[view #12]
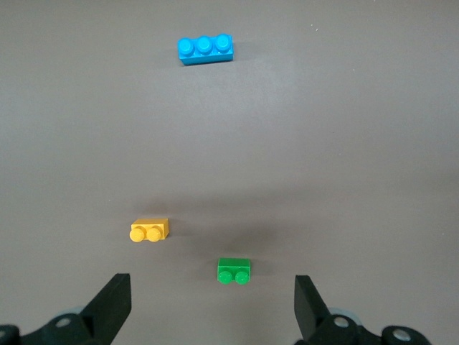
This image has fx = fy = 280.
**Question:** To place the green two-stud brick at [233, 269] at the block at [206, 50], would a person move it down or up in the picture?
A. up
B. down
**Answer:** A

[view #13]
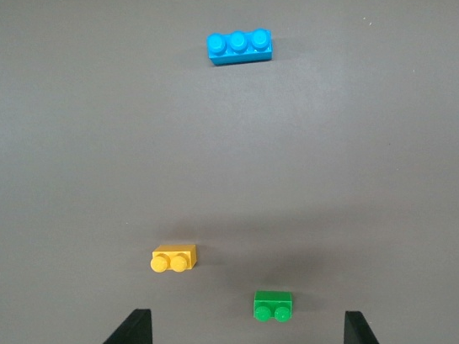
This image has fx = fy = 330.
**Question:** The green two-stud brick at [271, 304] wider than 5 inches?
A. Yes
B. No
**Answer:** B

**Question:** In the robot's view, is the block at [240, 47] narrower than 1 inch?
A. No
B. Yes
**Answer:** A

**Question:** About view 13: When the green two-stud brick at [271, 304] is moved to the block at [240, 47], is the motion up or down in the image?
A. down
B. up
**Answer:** B

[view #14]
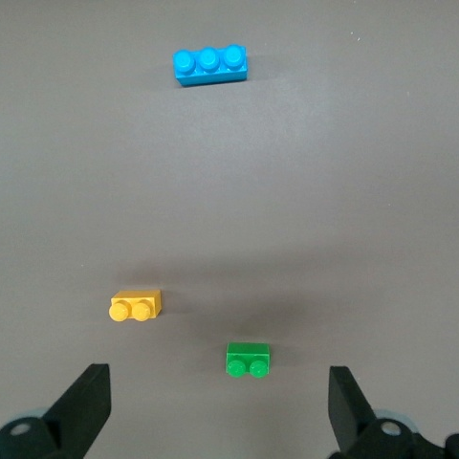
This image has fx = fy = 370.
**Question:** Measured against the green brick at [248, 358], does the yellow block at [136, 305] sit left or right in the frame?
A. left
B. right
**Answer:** A

